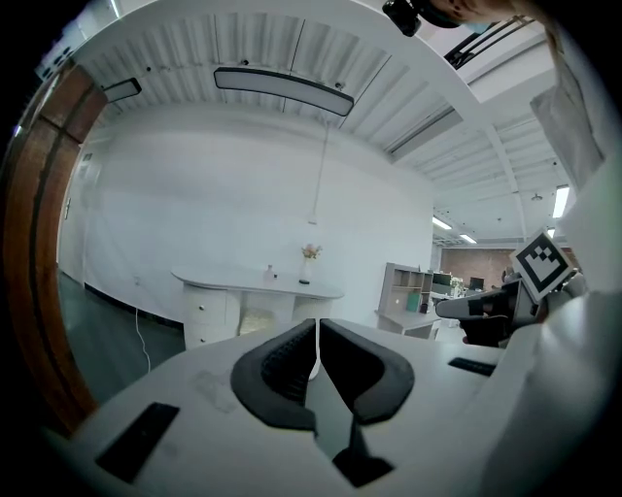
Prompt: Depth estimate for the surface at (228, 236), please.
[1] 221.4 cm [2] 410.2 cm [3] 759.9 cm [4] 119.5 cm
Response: [4] 119.5 cm

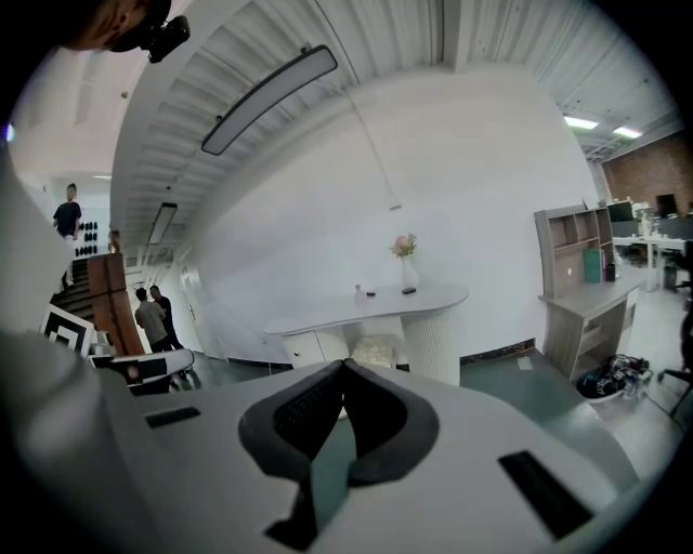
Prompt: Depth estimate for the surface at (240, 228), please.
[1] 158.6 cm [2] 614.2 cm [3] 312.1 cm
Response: [1] 158.6 cm

